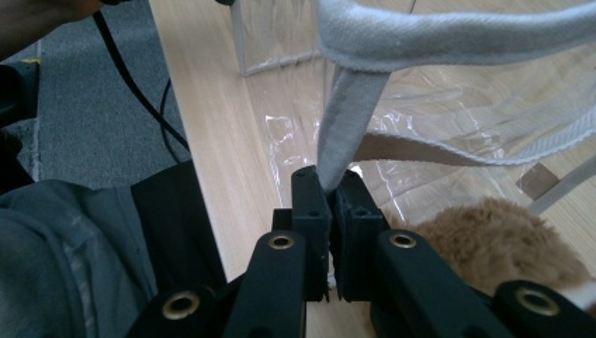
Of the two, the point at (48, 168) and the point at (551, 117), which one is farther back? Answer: The point at (48, 168).
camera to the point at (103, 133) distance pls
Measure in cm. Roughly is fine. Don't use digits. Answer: One hundred eleven centimetres.
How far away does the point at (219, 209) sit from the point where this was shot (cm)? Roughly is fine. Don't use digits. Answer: Twenty-seven centimetres.
